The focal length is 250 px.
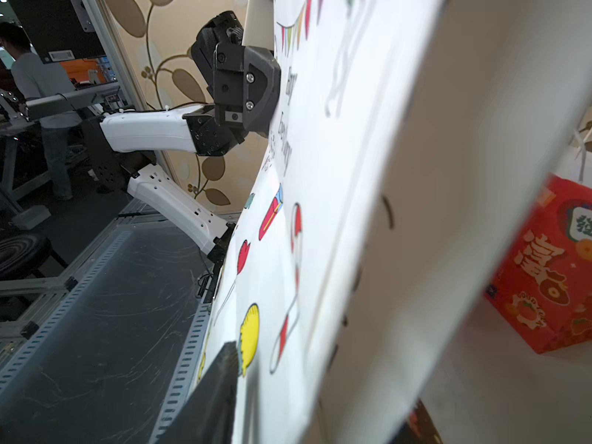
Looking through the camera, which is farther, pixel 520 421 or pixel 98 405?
pixel 98 405

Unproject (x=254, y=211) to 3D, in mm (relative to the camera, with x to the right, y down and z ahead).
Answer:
(-28, -7, 166)

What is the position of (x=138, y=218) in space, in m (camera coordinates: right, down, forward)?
(-0.585, -0.013, 0.907)

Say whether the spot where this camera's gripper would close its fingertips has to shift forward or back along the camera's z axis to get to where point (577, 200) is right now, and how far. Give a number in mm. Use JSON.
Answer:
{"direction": "forward", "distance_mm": 233}

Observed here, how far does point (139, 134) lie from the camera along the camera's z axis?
1.235 ft

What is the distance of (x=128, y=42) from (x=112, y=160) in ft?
1.286

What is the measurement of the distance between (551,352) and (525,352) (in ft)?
0.127

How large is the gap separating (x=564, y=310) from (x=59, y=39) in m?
1.231

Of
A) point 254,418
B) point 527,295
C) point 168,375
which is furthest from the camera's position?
point 168,375

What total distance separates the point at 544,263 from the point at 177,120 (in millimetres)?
578

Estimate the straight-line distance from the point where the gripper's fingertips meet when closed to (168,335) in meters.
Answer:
0.540

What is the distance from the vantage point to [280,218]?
0.382 ft

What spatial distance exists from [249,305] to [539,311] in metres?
0.511

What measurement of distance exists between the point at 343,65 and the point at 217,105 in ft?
0.704

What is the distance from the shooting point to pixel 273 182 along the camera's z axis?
152mm

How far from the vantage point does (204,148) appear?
0.360 meters

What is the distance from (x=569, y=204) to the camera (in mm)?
338

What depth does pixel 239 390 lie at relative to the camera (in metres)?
0.088

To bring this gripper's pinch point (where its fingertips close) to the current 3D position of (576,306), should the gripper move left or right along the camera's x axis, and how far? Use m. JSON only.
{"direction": "right", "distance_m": 0.392}

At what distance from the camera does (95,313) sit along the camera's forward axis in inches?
23.47

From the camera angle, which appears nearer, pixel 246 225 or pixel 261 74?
pixel 246 225

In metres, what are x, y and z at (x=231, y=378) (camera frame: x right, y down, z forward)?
(-0.020, 0.045, 0.077)

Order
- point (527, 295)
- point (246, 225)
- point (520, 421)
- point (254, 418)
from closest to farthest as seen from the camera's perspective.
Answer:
point (254, 418) < point (246, 225) < point (520, 421) < point (527, 295)

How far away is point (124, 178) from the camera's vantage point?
439 millimetres

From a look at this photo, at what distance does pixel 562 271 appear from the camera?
363mm

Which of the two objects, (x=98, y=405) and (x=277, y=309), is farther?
(x=98, y=405)

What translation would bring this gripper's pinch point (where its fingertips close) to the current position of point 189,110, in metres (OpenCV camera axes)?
(-0.153, -0.201, 0.260)
